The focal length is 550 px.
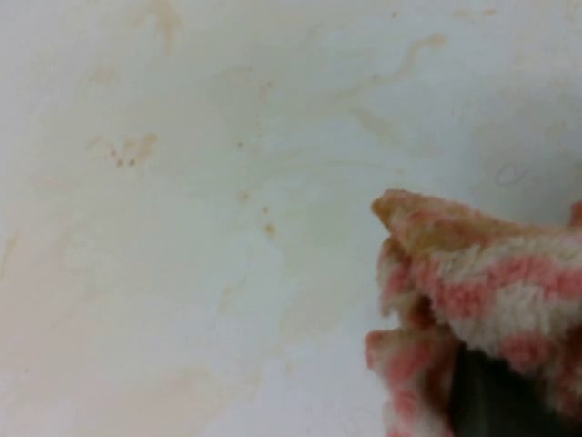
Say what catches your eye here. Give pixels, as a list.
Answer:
- cloth (482, 274)

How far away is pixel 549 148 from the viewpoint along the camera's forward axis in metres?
0.213

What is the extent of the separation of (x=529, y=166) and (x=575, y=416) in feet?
0.458

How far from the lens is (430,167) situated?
23.2 cm

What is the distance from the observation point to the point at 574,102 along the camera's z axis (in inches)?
8.39

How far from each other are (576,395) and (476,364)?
0.017 metres

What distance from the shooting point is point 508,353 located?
9.9 centimetres

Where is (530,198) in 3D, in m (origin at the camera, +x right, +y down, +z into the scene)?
(0.094, -0.010, 0.211)

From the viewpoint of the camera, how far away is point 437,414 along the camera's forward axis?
11.0cm

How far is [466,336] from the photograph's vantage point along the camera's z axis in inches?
4.12

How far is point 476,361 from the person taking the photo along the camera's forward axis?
0.098m

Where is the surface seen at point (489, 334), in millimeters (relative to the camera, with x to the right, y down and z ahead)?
(38, 20, 101)

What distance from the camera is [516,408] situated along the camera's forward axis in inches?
3.33
